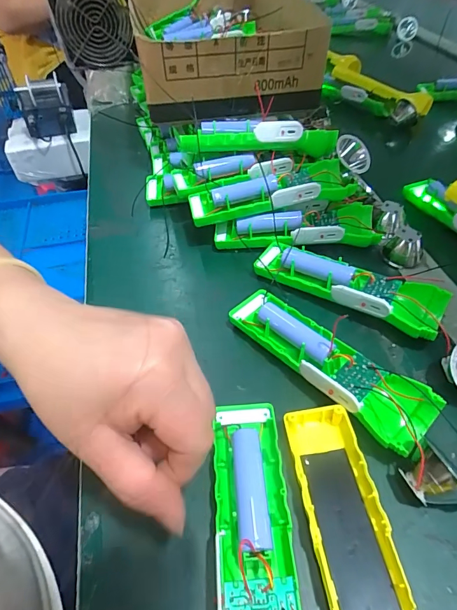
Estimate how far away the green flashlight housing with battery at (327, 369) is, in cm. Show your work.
Opposite edges: (230, 311), (428, 431)
True span ≈ 17.6 cm
Apparent span = √((428 − 230)² + (431 − 311)²) = 232 px
Focal length ≈ 370 px
Distance from the camera = focal length × true span ÷ apparent span = 370 × 17.6 ÷ 232 = 28.1 cm
